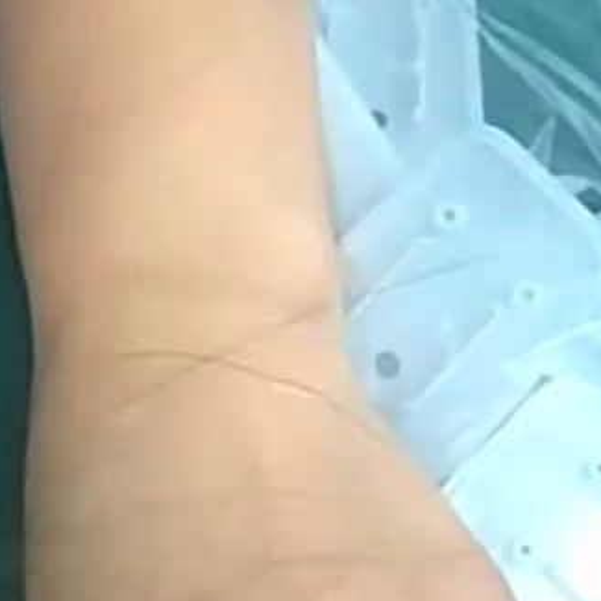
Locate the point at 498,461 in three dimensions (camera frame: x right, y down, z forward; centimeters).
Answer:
(3.6, 2.9, 23.9)

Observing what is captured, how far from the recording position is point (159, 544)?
19.8 cm

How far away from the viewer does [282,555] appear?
194 mm

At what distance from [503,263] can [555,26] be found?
51 mm

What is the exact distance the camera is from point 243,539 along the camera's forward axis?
0.20m

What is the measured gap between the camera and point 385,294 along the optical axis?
0.24m

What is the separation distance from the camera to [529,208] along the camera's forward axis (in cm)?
23.6

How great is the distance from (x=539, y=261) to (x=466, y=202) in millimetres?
18

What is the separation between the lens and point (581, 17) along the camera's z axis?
249 mm

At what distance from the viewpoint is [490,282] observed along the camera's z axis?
23.7 centimetres

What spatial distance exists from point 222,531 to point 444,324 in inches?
2.58

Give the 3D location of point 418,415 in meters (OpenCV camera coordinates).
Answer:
(0.022, 0.021, 0.239)

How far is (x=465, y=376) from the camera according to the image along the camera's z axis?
0.24m

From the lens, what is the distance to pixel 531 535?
0.24 metres

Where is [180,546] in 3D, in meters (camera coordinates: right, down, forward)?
(-0.017, 0.036, 0.197)
